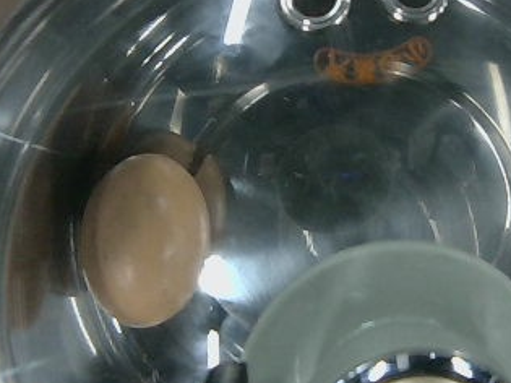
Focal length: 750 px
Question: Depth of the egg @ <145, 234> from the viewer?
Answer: roughly 10 in

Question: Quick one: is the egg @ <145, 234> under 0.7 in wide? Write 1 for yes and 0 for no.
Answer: 0

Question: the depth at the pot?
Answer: roughly 11 in

